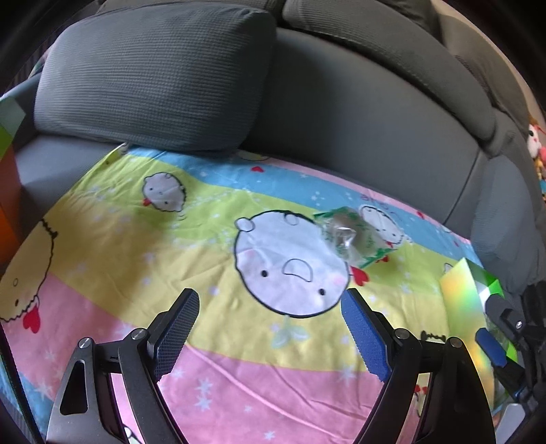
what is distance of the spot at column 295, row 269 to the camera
0.231 m
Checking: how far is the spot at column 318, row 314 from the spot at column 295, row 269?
0.057 m
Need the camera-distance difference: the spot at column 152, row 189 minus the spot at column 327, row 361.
0.079 m
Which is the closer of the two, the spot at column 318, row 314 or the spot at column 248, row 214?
The spot at column 318, row 314
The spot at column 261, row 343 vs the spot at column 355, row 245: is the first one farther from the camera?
No
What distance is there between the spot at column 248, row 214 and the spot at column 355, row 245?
0.140 m
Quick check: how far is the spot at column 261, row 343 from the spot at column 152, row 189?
0.231 m
